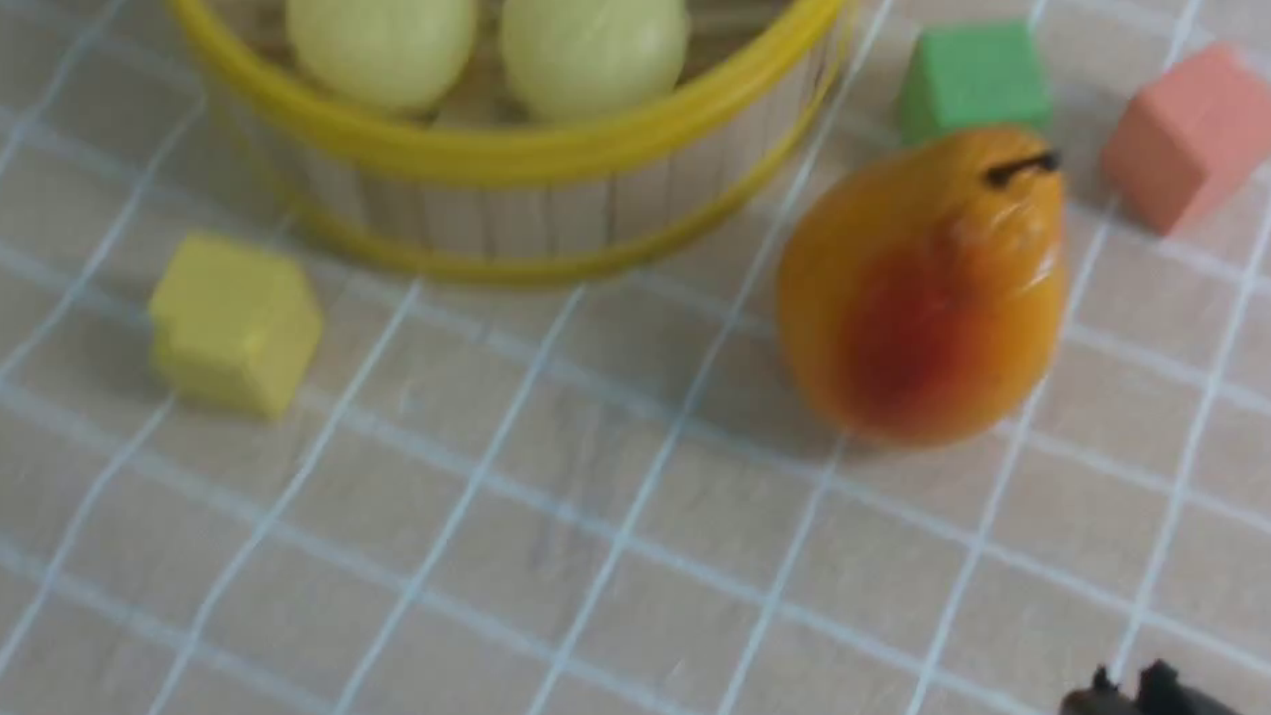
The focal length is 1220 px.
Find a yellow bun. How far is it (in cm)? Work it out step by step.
Position in the image: (382, 27)
Opposite edges: (291, 44), (474, 44)
Size in pixels = 474 − 291 = 183 px
Physical size ≈ 5.3 cm
Distance from the camera = focal length × physical size / size in pixels = 1220 × 5.3 / 183 = 35.3 cm
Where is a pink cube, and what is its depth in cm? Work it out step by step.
Position in the image: (1206, 122)
Opposite edges: (1142, 89), (1240, 188)
Size in pixels = √((1240 − 1142)² + (188 − 89)²) = 139 px
Physical size ≈ 4.4 cm
Distance from the camera = focal length × physical size / size in pixels = 1220 × 4.4 / 139 = 38.6 cm
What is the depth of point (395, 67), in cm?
35.5
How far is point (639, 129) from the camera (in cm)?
34.6
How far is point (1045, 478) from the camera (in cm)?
36.8
